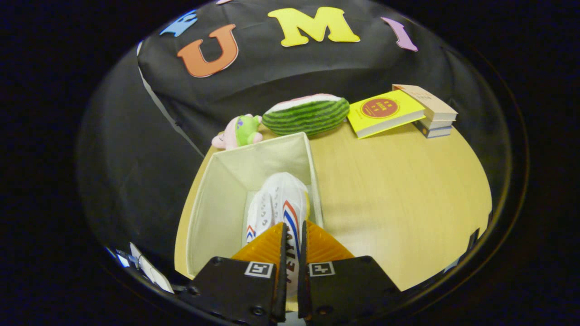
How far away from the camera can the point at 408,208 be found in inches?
7.27

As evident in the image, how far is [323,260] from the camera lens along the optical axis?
0.235 feet

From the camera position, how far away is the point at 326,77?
52.5 cm

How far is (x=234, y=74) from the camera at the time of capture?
508 mm

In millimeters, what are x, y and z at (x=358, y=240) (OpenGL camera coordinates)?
(98, -133, -176)

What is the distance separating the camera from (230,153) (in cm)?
23.1

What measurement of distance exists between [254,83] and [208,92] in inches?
10.29

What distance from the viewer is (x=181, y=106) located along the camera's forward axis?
59.1 centimetres

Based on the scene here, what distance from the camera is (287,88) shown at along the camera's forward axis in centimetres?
57.9

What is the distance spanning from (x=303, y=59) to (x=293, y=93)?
8.06 inches

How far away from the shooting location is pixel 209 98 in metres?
0.590

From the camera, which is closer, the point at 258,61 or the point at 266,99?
the point at 258,61

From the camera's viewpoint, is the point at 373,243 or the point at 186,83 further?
the point at 186,83

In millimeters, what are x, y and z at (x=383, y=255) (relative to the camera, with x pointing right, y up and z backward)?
(133, -157, -142)

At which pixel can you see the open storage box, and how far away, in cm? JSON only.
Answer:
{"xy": [213, 203], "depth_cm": 20.2}

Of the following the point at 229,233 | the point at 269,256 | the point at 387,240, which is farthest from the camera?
the point at 229,233

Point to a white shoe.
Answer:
[278,203]

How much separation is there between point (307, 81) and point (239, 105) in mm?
356

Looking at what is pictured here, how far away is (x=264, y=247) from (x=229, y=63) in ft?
2.481

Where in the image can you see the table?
[398, 190]
